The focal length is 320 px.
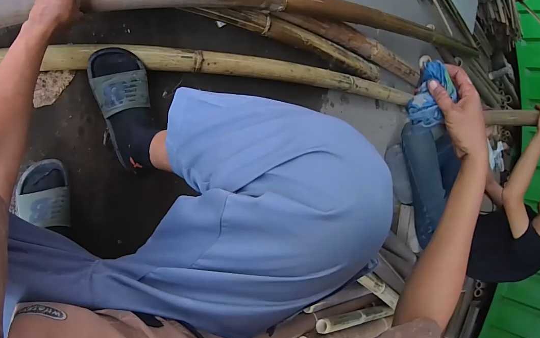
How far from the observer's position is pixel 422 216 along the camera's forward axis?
1239 mm

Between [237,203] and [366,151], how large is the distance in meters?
0.119

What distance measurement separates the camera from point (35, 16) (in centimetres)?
34.1

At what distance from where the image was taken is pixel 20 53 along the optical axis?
28.2cm

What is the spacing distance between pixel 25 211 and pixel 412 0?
6.736 feet

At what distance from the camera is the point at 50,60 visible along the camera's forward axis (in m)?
0.474

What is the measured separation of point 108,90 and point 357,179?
1.648 feet

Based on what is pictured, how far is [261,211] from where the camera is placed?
0.820ft

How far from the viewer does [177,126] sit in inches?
16.21

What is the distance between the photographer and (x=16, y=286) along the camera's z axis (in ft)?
0.775

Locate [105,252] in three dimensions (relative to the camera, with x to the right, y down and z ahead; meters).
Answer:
(-0.355, 0.185, 0.603)

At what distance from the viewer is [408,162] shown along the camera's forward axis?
1215mm

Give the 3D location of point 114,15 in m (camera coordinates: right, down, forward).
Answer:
(-0.334, -0.362, 0.596)

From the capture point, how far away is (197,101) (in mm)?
394

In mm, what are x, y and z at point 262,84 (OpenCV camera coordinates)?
(-14, -229, 839)
